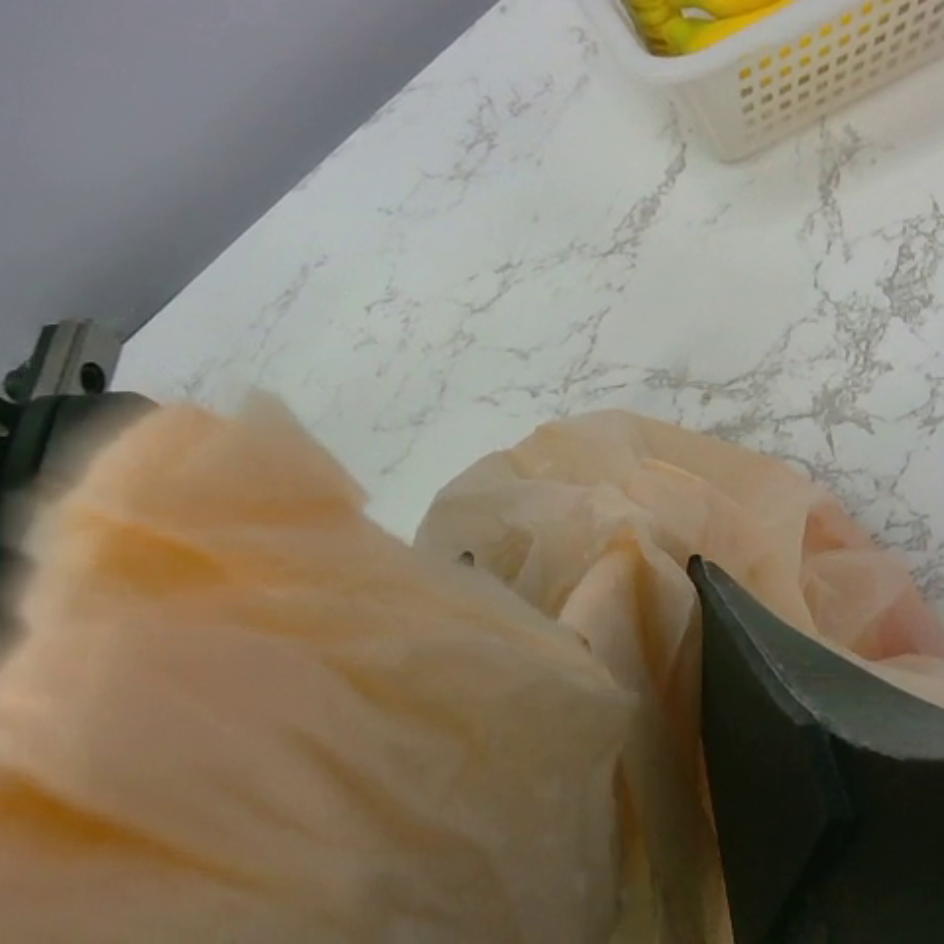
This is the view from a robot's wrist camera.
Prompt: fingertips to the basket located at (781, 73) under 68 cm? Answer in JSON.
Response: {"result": true}

